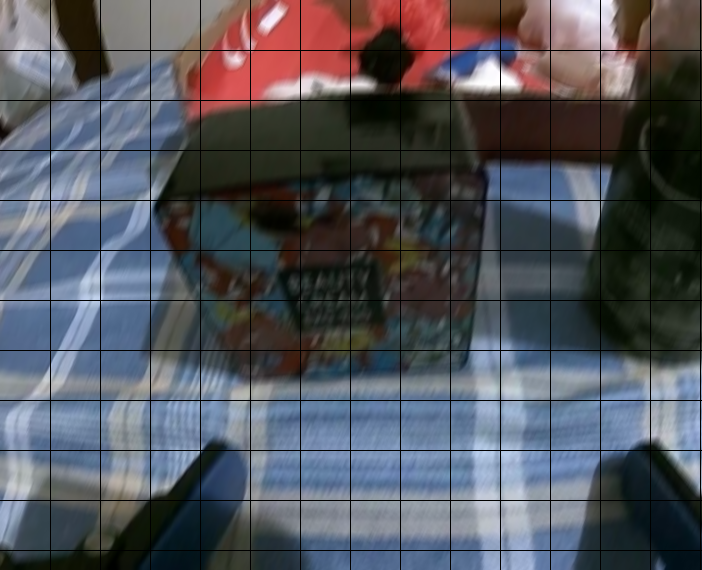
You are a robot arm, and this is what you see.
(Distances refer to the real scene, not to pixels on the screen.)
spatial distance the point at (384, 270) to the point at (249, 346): 4.5 centimetres
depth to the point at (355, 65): 30.5 centimetres
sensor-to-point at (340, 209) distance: 8.9 centimetres
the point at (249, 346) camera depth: 12.0 centimetres
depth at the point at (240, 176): 8.9 centimetres
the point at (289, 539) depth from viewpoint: 9.7 centimetres
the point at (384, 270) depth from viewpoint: 10.0 centimetres
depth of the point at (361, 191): 8.5 centimetres
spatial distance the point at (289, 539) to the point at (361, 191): 8.1 centimetres
